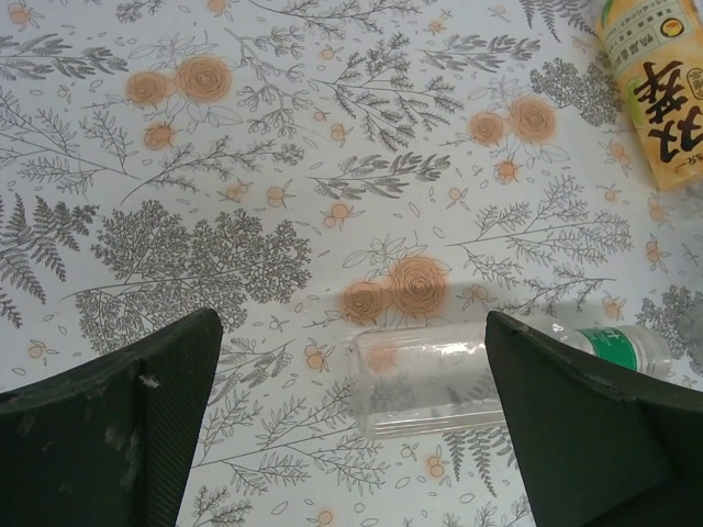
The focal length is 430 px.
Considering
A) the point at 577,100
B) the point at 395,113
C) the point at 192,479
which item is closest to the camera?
the point at 192,479

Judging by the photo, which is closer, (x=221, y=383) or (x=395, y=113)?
(x=221, y=383)

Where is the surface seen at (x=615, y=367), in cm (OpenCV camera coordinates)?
(5.9, 2.3, 9.4)

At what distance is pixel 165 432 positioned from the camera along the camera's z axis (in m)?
0.11

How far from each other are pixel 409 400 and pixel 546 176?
20.7 centimetres

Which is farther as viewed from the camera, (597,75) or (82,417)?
(597,75)

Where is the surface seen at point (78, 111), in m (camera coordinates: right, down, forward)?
(-0.191, -0.109, 0.302)

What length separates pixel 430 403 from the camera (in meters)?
0.29

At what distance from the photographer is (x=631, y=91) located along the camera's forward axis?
1.115 ft

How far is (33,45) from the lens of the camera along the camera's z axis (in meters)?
0.31

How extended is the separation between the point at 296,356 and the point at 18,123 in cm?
25.1

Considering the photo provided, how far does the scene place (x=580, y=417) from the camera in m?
0.09

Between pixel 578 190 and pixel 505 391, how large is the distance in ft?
0.90

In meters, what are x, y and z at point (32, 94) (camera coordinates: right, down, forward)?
(-0.222, -0.120, 0.300)

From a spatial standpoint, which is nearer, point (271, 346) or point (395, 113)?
point (271, 346)

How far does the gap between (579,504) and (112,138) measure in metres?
0.33

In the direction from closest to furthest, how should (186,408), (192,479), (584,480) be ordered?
(584,480)
(186,408)
(192,479)

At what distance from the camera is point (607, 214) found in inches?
13.50

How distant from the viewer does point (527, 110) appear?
0.35m

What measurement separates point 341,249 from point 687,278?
0.28 metres

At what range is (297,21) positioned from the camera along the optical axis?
34.0 cm

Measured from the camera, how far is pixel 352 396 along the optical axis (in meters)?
0.29

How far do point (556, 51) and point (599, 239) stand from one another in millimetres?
169
